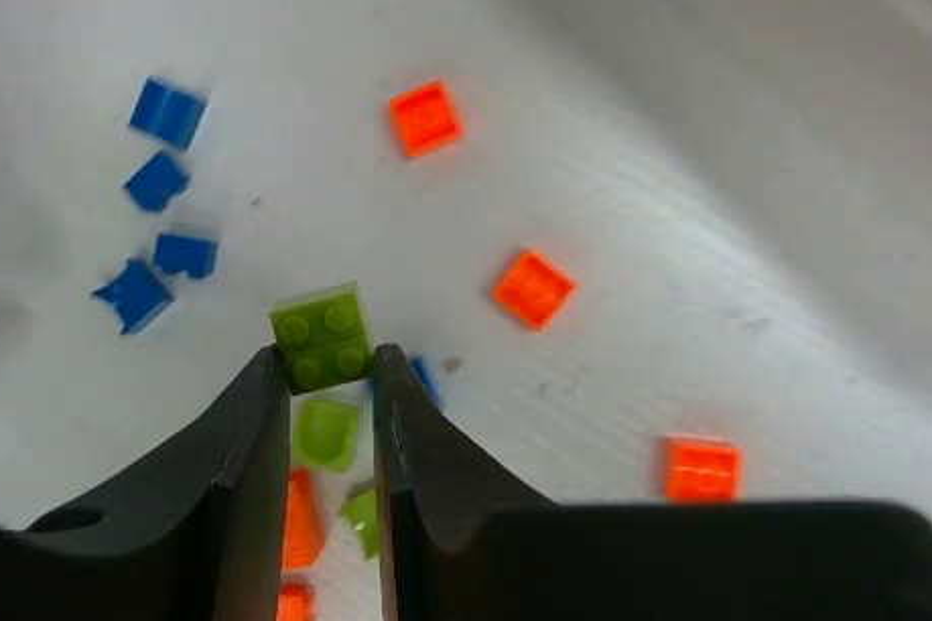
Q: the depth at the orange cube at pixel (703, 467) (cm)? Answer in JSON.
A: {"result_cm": 19.6}
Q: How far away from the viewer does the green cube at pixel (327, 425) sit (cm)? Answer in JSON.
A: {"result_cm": 21.2}
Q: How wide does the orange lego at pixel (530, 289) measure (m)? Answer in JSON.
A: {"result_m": 0.016}
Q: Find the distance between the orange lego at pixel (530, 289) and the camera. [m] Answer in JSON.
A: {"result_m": 0.206}
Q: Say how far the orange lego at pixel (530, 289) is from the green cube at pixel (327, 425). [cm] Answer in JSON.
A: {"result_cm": 6.4}
